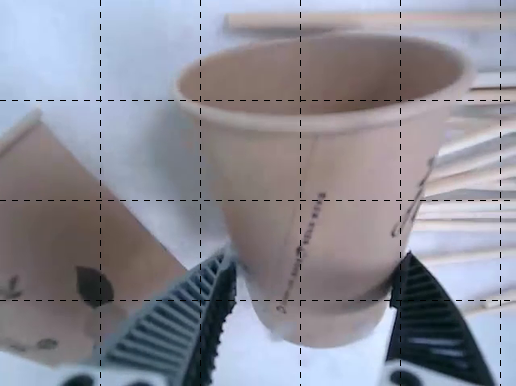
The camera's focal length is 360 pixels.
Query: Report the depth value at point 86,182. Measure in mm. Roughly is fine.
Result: 155 mm
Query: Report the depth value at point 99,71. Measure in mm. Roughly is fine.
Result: 136 mm
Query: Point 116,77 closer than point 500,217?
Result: yep
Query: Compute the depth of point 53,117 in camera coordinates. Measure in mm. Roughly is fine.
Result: 143 mm
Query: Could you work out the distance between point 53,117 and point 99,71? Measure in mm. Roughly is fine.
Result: 27 mm
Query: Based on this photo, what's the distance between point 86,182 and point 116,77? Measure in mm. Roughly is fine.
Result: 48 mm
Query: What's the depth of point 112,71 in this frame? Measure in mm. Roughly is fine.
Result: 137 mm
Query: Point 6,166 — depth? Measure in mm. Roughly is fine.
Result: 147 mm
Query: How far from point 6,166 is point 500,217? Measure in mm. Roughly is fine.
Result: 217 mm
